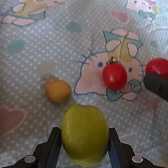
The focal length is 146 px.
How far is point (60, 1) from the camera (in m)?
0.190
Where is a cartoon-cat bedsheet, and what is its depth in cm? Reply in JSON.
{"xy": [52, 27], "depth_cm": 16.9}
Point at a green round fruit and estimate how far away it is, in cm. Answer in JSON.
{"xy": [84, 135], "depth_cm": 9.8}
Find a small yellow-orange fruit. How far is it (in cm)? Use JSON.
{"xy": [57, 91], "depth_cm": 13.5}
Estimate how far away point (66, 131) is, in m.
0.102
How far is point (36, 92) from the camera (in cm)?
14.0
